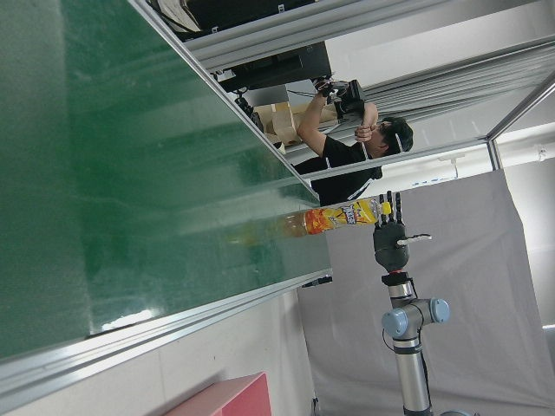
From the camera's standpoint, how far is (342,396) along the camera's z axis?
1.640m

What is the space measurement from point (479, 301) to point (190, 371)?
1.260 metres

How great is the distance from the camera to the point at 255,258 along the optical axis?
20.82 inches

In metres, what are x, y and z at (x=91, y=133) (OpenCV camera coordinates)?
(-0.111, -0.044, 0.238)

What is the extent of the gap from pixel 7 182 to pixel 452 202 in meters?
1.649

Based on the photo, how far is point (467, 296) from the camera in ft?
5.134

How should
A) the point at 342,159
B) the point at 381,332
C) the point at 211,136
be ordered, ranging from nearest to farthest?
the point at 211,136, the point at 381,332, the point at 342,159

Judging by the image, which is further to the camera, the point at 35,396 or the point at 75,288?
the point at 75,288

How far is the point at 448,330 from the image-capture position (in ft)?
5.158

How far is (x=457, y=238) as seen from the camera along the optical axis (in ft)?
5.230

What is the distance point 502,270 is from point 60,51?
1.676 metres

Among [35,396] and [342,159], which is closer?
[35,396]

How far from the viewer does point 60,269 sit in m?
0.195

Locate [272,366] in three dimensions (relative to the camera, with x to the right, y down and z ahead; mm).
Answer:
(-17, 460, 1162)

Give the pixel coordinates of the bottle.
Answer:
(347, 214)

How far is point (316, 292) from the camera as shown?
5.558 ft

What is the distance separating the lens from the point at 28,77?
0.198 m

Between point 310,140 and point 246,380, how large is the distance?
1395 millimetres
